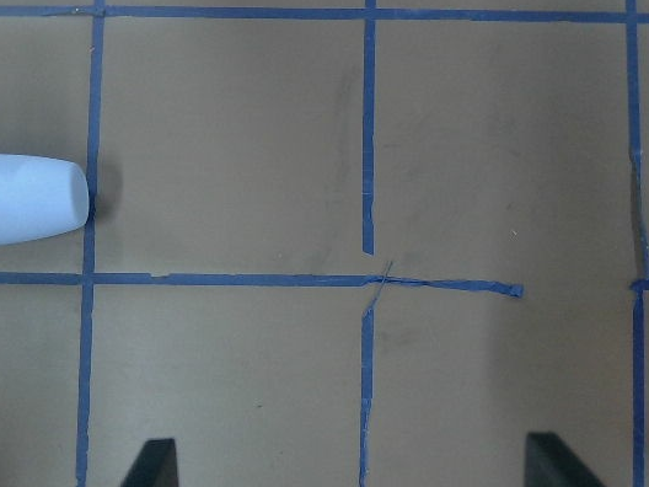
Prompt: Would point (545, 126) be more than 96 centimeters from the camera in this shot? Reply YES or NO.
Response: NO

